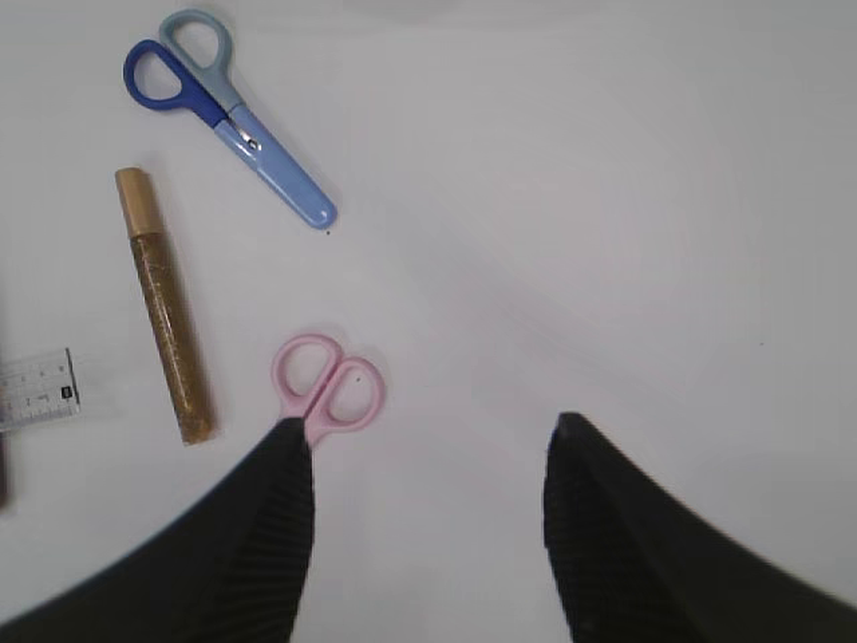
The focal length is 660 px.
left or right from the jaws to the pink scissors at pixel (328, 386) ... Left
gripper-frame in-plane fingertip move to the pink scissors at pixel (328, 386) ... Left 42 mm, down 90 mm
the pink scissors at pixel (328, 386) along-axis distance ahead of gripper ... 160 mm
